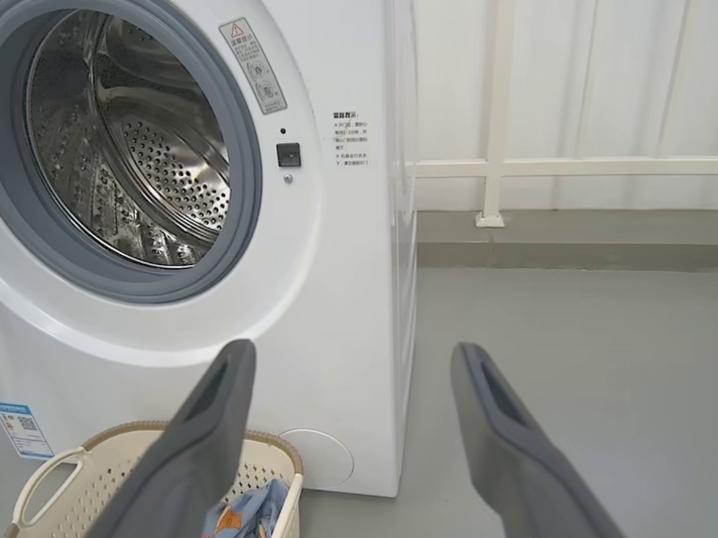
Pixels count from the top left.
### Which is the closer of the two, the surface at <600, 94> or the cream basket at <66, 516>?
the cream basket at <66, 516>

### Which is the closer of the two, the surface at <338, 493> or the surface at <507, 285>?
the surface at <338, 493>

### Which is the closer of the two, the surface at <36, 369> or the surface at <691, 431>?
the surface at <36, 369>

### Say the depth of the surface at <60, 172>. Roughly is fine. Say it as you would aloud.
fifty-five centimetres

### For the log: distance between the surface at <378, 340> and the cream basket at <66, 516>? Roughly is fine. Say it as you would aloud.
forty centimetres

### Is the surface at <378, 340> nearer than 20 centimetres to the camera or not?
no

